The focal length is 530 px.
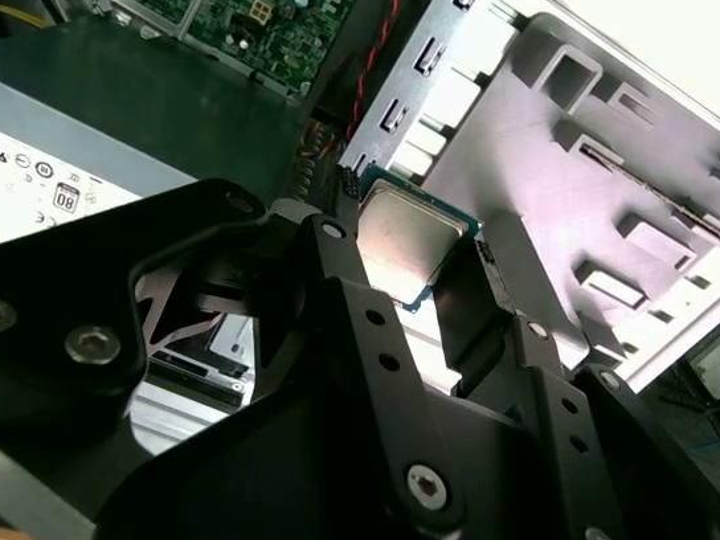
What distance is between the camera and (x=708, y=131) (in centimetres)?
34.0

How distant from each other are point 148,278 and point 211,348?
0.519ft

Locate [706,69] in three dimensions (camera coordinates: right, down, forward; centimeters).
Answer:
(21.8, -12.6, 32.2)

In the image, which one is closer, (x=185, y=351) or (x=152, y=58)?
(x=185, y=351)

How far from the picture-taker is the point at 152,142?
0.691ft

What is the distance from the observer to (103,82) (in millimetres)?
226

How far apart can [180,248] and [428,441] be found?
53 millimetres

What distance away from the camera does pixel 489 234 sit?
38.2 centimetres

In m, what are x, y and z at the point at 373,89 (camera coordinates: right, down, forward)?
(0.005, -0.061, 0.176)

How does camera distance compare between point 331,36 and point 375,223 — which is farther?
point 331,36

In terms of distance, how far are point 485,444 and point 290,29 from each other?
0.936 feet

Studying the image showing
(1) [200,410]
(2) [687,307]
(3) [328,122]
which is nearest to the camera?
(3) [328,122]

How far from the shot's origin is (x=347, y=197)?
0.136 meters

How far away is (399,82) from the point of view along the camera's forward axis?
169mm

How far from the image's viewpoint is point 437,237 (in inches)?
5.83

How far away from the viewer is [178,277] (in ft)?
0.320

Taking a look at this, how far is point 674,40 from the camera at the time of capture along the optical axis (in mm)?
313

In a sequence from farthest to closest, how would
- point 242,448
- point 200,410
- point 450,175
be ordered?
point 450,175 > point 200,410 > point 242,448

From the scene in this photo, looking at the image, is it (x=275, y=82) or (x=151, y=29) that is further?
(x=275, y=82)

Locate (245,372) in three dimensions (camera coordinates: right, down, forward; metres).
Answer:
(-0.053, 0.048, 0.246)

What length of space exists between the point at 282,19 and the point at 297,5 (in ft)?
0.039

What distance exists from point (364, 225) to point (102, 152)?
119 mm

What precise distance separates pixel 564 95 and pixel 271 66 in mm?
176
